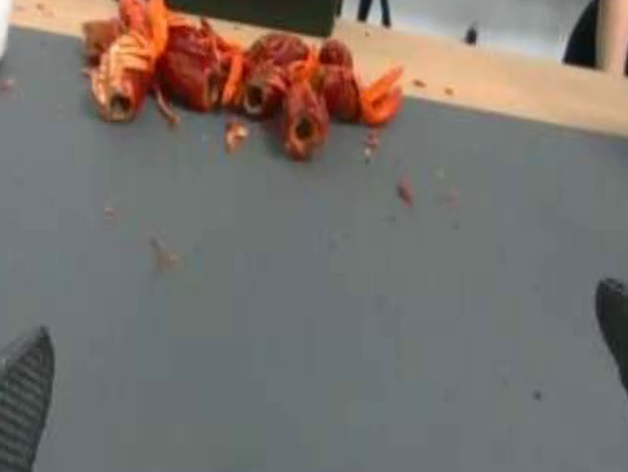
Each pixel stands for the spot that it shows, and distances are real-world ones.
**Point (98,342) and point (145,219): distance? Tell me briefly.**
~3.3 inches

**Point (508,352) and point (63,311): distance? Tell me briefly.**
~7.2 inches

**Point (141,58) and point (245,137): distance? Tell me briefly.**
~2.9 inches

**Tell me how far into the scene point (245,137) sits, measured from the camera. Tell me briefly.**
Roughly 16.2 inches.

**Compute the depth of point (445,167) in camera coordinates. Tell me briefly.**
I'd estimate 17.6 inches.

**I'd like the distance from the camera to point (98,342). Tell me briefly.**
It's 9.0 inches away.

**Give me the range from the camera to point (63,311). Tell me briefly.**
9.3 inches or so.

